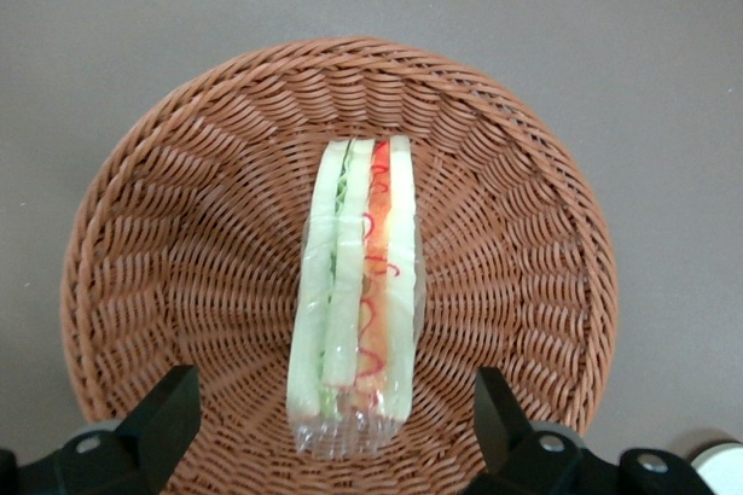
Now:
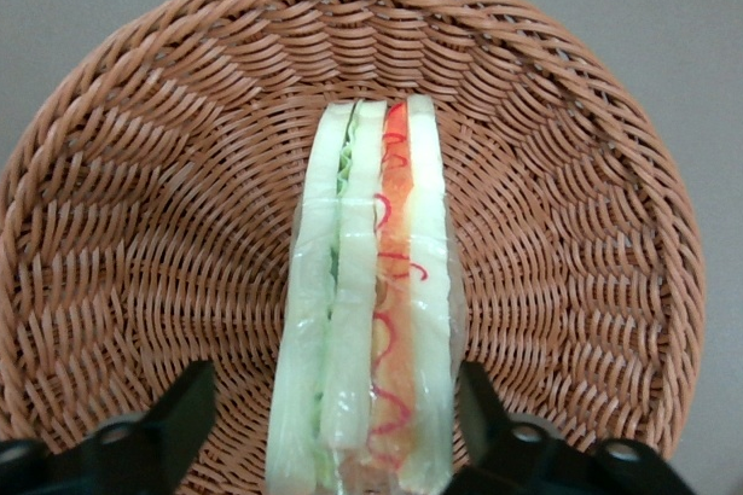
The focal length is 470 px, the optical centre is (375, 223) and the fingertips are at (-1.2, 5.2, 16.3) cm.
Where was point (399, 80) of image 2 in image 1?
[385, 121]
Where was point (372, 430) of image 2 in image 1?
[358, 375]
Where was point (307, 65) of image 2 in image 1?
[313, 111]
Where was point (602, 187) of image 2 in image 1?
[541, 207]
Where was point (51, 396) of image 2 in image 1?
[114, 366]
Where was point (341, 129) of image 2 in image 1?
[339, 162]
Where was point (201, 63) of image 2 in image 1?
[233, 112]
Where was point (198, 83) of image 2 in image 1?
[230, 126]
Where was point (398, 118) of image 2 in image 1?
[382, 154]
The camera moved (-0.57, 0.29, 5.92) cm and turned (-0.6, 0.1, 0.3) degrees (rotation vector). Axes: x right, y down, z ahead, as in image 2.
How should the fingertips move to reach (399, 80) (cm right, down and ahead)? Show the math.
Match in image 1: (385, 121)
Lens distortion: small
Without the rotation = (385, 121) rotated by (0.6, -0.1, -0.3) degrees = (384, 116)
Parallax in y = 116 - 80 = 36 px
Pixels from centre = 116 - 223 = -107 px
Depth = (focal length * move down - pixels from centre * move ahead) / parallax = (470 * 0.29 - (-107) * 5.92) / 36 = (136.3 - (-633.44)) / 36 = 769.74 / 36 = 21.4 cm
Right of the camera = (x - centre x) * depth / focal length = (399 - 375) * 21.4 / 470 = 1.1 cm
Down from the camera = (y - centre y) * depth / focal length = (80 - 223) * 21.4 / 470 = -6.5 cm
Offset = (right, down, depth) - fingertips = (1.1, -6.5, 21.4) - (-1.2, 5.2, 16.3) = (2.3, -11.7, 5.1) cm
Between the fingers? no
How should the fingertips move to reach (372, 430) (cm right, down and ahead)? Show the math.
Match in image 1: (358, 375)
Lens distortion: small
Without the rotation = (358, 375) rotated by (0.6, -0.1, -0.3) degrees = (358, 370)
Parallax in y = 370 - 430 = -60 px
Pixels from centre = 370 - 223 = 147 px
Depth = (focal length * move down - pixels from centre * move ahead) / parallax = (470 * 0.29 - 147 * 5.92) / (-60) = (136.3 - 870.24) / (-60) = -733.94 / (-60) = 12.2 cm
Right of the camera = (x - centre x) * depth / focal length = (372 - 375) * 12.2 / 470 = -0.1 cm
Down from the camera = (y - centre y) * depth / focal length = (430 - 223) * 12.2 / 470 = 5.4 cm
Offset = (right, down, depth) - fingertips = (-0.1, 5.4, 12.2) - (-1.2, 5.2, 16.3) = (1.1, 0.2, -4.1) cm
Between the fingers? maybe
